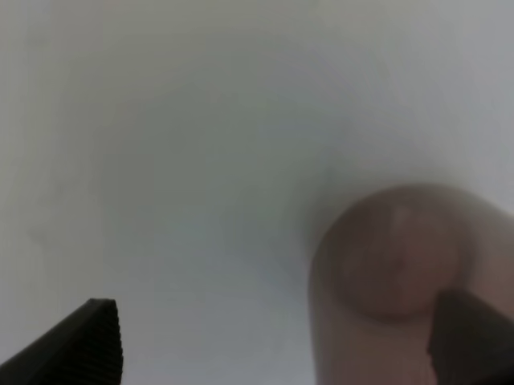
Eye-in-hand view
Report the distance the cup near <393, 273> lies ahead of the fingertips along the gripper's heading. Approximately 40 millimetres.
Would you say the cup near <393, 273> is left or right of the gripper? Right.
